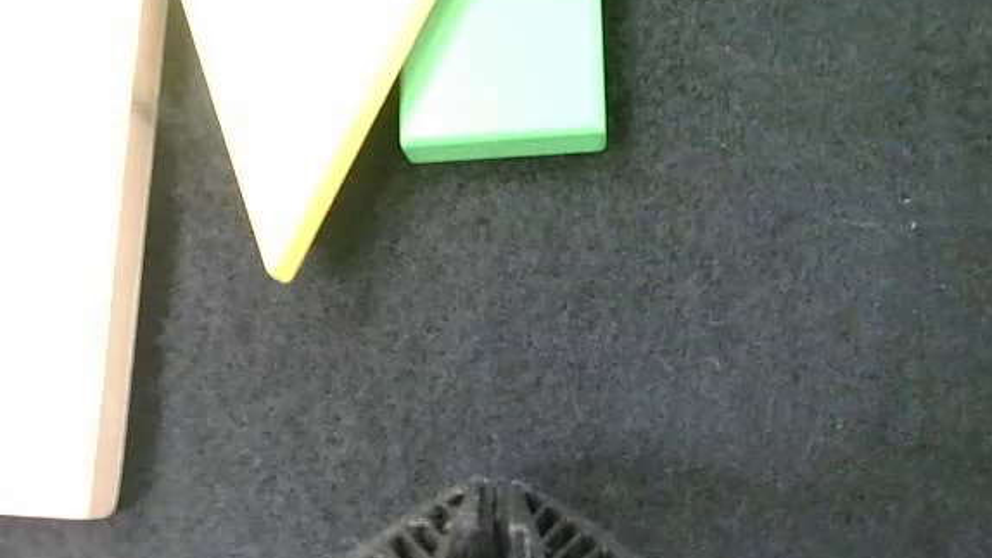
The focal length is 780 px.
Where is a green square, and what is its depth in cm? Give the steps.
Position in the image: (505, 68)
Endpoints: (400, 76), (605, 76)
Size in the image = 605 - 400 = 205 px
True size: about 3.7 cm
Distance from the camera = focal length * true size / size in the image = 780 * 3.7 / 205 = 14.1 cm
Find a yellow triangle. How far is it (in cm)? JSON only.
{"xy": [296, 94], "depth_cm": 13.9}
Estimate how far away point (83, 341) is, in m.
0.141
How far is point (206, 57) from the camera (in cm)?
14.1
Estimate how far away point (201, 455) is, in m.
0.145
